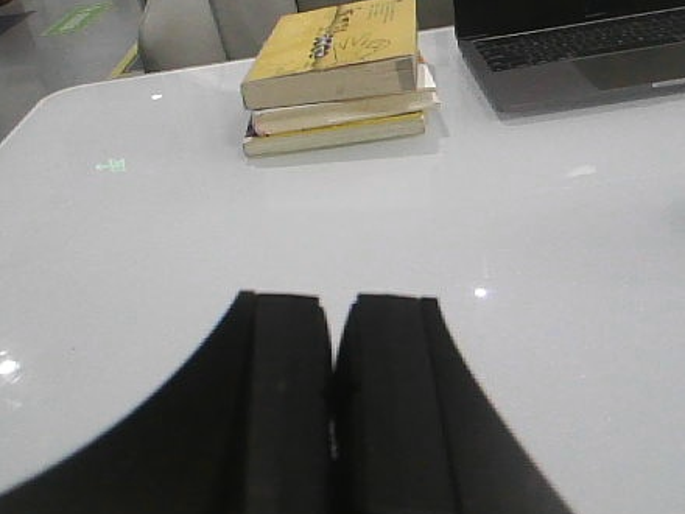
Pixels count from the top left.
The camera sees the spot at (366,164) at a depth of 594 millimeters.
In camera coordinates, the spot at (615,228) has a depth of 464 millimeters.
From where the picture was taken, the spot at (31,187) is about 656 millimeters away.
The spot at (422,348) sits 102 millimeters from the camera.
